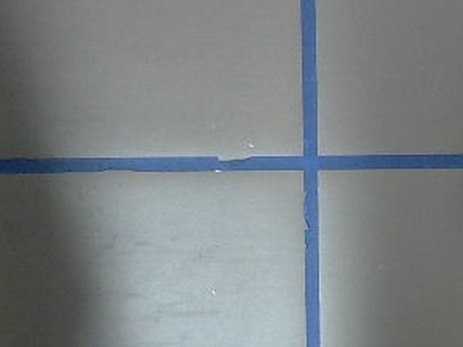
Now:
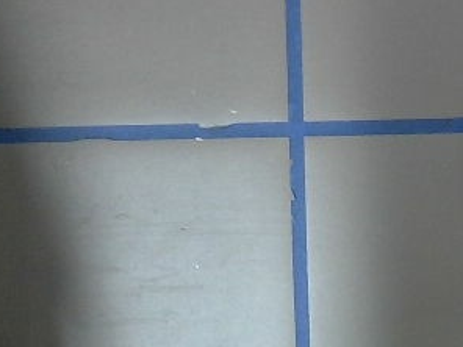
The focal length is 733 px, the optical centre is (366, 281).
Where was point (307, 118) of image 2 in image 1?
[321, 152]
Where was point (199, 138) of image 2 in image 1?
[218, 170]
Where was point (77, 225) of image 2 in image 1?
[98, 252]
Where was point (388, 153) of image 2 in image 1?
[397, 187]
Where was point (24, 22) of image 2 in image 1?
[54, 60]
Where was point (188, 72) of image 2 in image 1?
[209, 108]
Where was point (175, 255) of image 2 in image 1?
[193, 281]
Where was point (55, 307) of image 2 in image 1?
[74, 330]
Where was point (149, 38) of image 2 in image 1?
[173, 76]
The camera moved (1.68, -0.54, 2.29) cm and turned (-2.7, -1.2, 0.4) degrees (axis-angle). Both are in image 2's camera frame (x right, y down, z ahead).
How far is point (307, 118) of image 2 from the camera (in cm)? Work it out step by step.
In image 1: (321, 152)
Lens distortion: small
With the camera's turn undone = (321, 152) rotated by (2.7, 1.2, -0.4) degrees = (335, 116)
Parallax in x = 335 − 307 = 28 px
Pixels from centre = 335 − 366 = -31 px
Depth = (focal length × move right − pixels from centre × move ahead) / parallax = (733 × 1.68 − (-31) × 2.29) / 28 = (1231.44 − (-70.99)) / 28 = 1302.43 / 28 = 46.5 cm
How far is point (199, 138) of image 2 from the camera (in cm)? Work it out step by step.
In image 1: (218, 170)
Lens distortion: small
With the camera's turn undone = (218, 170) rotated by (2.7, 1.2, -0.4) degrees = (232, 136)
Parallax in x = 232 − 199 = 33 px
Pixels from centre = 232 − 366 = -134 px
Depth = (focal length × move right − pixels from centre × move ahead) / parallax = (733 × 1.68 − (-134) × 2.29) / 33 = (1231.44 − (-306.86)) / 33 = 1538.3 / 33 = 46.6 cm
